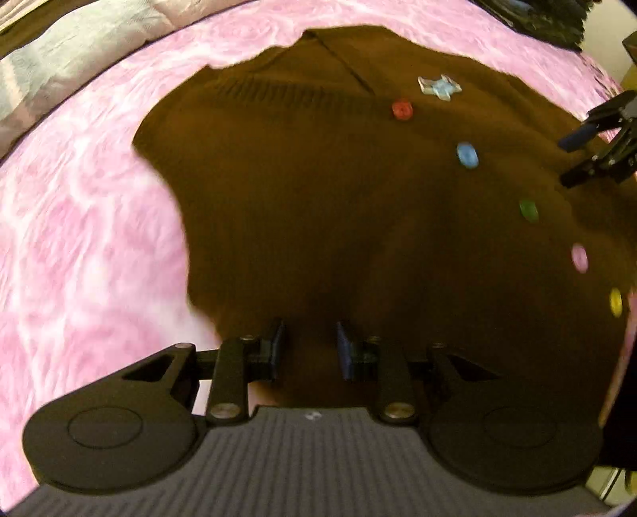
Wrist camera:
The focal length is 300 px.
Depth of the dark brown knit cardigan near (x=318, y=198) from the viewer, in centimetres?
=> Looks like 17.4 centimetres.
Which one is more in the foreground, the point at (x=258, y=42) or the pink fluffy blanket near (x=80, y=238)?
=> the pink fluffy blanket near (x=80, y=238)
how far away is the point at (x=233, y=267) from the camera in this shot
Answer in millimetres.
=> 162 millimetres or so.
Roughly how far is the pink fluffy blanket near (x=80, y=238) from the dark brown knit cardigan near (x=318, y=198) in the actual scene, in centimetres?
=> Straight line: 21.3 centimetres.
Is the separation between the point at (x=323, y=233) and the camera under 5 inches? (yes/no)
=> No
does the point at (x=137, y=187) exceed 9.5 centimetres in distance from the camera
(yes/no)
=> Yes
